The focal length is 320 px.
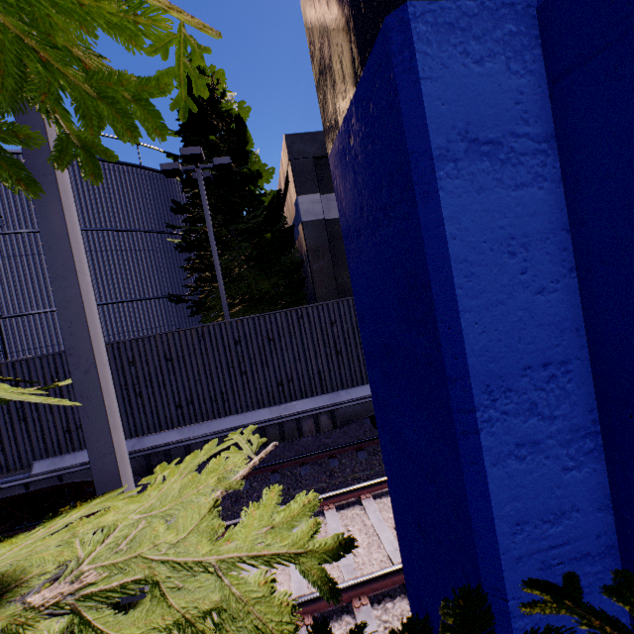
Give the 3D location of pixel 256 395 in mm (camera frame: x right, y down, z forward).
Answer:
(-1559, 2015, 8109)

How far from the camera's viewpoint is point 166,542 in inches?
57.9

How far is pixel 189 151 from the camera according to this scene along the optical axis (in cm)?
1034

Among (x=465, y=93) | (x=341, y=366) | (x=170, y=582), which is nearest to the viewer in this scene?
(x=465, y=93)

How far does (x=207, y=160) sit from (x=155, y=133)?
14869mm

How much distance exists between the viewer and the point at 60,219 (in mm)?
2205

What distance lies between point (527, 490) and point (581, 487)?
212mm

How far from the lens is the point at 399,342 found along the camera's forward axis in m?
1.37

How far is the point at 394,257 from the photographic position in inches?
49.8

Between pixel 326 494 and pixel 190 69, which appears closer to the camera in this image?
pixel 190 69

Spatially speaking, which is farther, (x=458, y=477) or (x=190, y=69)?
(x=190, y=69)

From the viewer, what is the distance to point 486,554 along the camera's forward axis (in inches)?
41.5

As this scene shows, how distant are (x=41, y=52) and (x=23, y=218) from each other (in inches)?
595

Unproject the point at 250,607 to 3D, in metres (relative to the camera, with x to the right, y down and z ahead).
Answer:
(-0.25, 1.09, 1.18)

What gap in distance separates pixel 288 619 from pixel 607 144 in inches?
72.6

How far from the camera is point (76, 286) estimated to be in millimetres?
2225

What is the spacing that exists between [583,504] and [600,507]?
0.07m

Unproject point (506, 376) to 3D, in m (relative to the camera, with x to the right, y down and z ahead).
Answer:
(0.62, 0.19, 1.03)

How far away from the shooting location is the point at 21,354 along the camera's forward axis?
11953 millimetres

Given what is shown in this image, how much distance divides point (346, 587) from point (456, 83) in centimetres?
551

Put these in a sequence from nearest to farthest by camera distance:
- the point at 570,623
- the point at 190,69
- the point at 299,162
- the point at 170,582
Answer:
the point at 570,623 → the point at 170,582 → the point at 190,69 → the point at 299,162

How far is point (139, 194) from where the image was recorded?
14.6 meters

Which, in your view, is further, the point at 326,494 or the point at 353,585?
the point at 326,494
